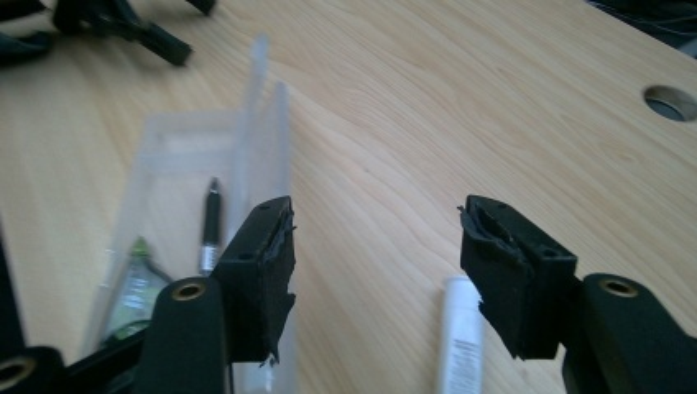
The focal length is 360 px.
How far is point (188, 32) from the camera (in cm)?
36.6
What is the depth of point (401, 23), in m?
0.39
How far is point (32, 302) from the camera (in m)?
0.21
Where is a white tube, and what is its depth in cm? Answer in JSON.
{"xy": [459, 340], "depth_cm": 18.8}
